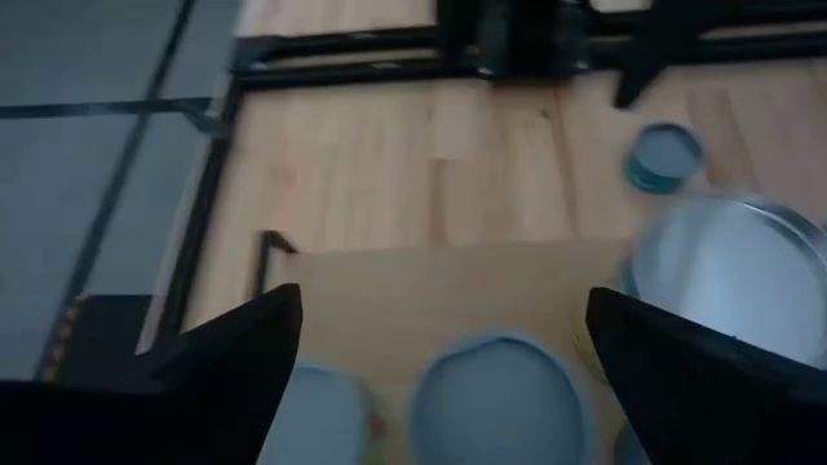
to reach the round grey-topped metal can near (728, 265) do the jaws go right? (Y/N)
Y
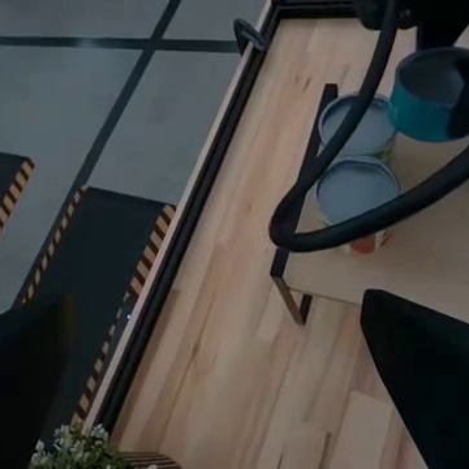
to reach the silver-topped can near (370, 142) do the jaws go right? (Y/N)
Y
